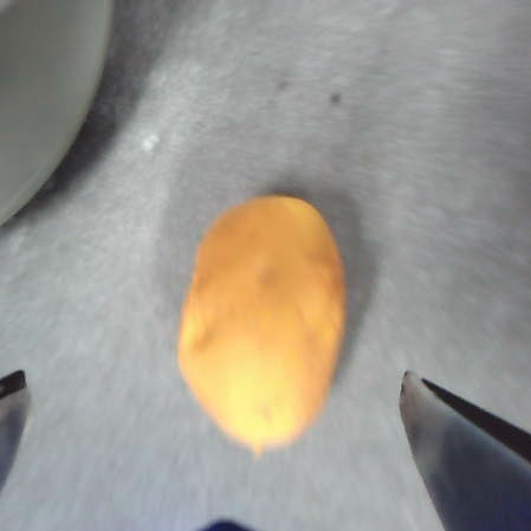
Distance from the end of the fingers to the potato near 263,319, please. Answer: roughly 2 in
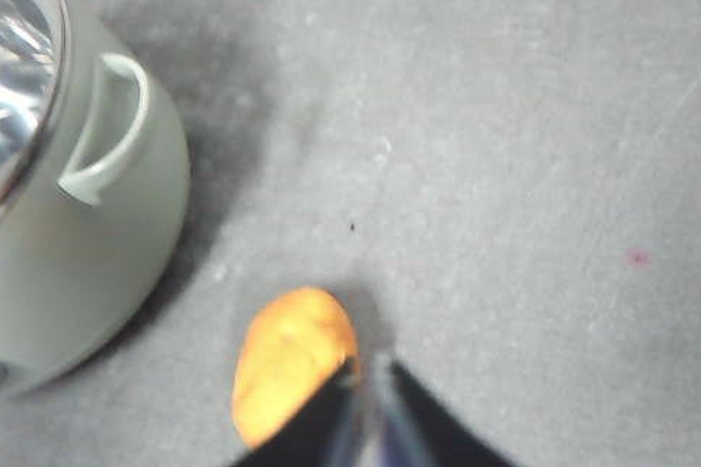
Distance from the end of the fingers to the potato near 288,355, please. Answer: roughly 7 in
